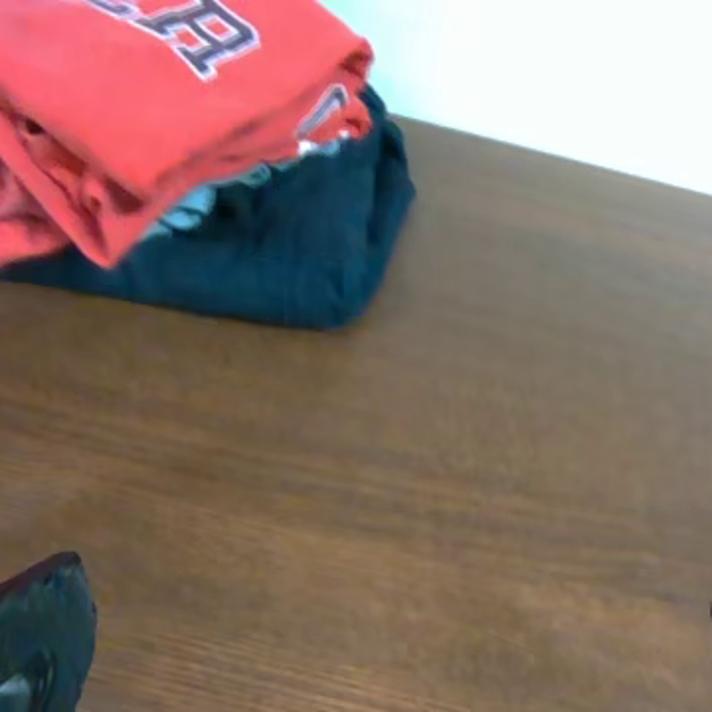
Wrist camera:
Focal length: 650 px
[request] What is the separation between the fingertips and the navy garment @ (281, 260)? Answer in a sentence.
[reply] It measures 23.6 cm.
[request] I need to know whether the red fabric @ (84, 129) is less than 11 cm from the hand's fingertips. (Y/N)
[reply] N
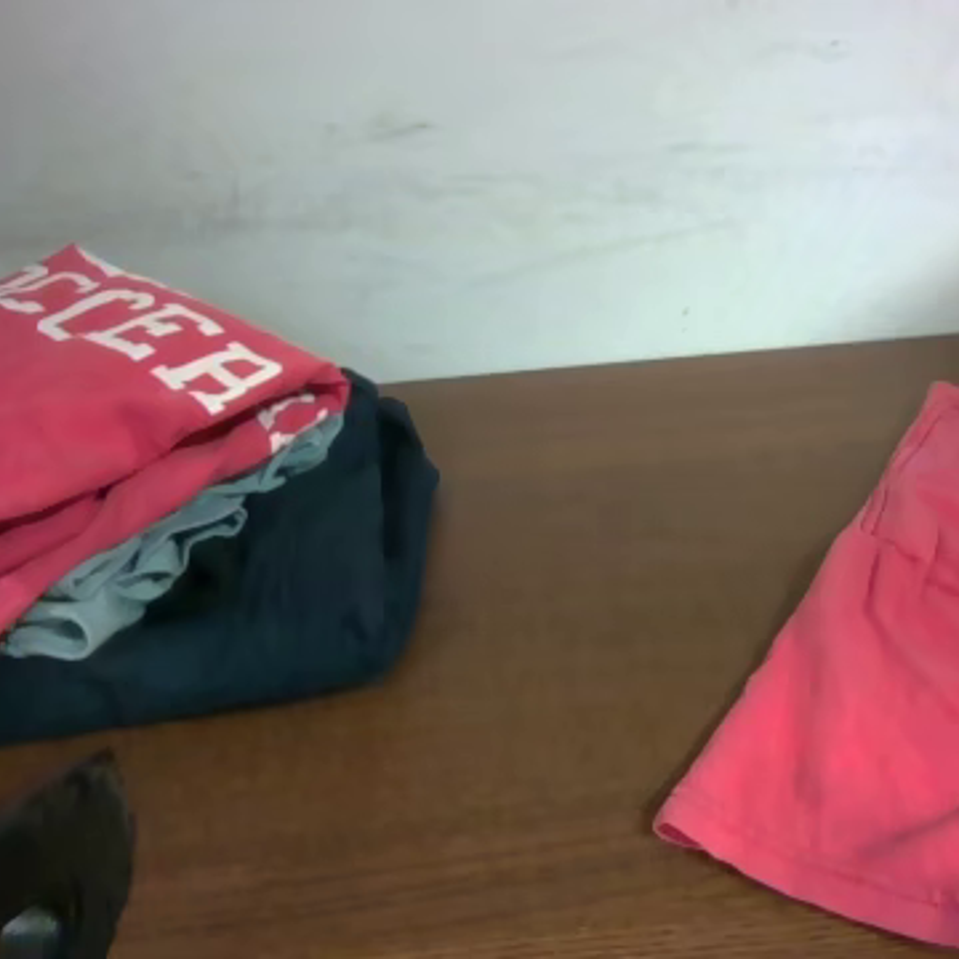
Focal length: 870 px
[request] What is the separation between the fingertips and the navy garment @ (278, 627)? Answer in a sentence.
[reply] It measures 26.4 cm.
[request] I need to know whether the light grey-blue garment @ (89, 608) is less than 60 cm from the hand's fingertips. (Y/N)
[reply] Y
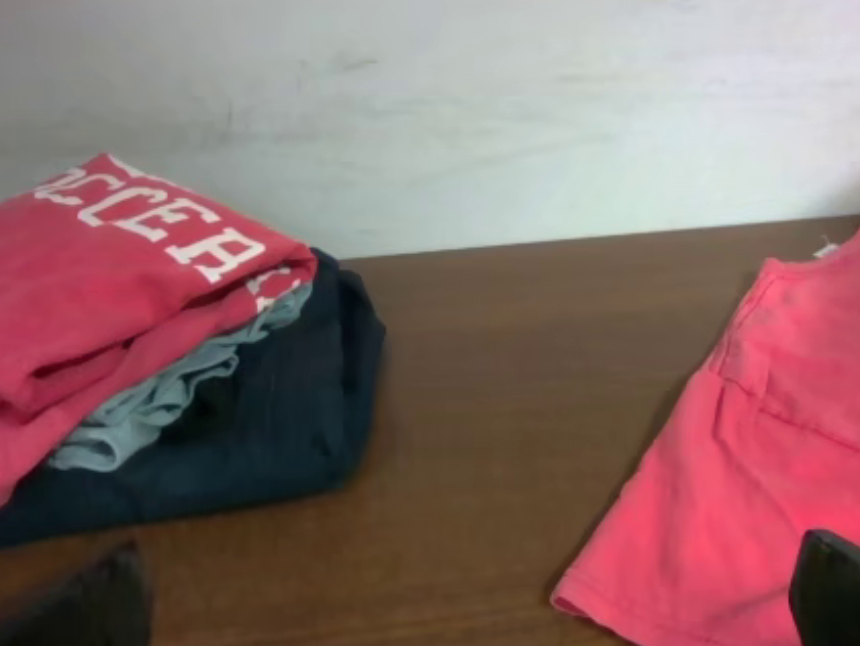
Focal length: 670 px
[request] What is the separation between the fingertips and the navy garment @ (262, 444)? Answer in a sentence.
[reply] It measures 26.5 cm.
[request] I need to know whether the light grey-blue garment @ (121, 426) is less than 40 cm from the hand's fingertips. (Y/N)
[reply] Y
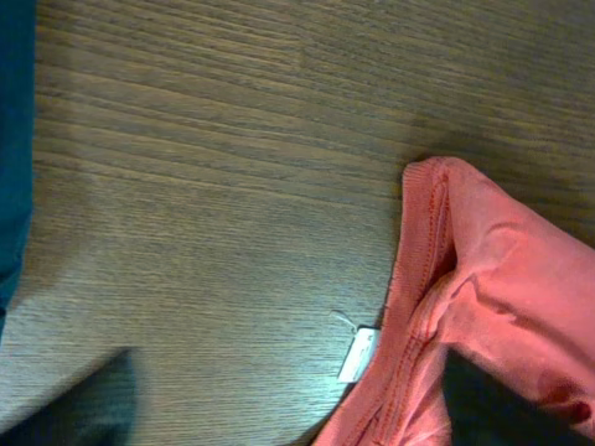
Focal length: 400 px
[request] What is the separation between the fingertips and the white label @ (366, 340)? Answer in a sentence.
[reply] It measures 11.5 cm.
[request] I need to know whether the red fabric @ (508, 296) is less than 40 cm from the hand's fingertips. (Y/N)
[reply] Y
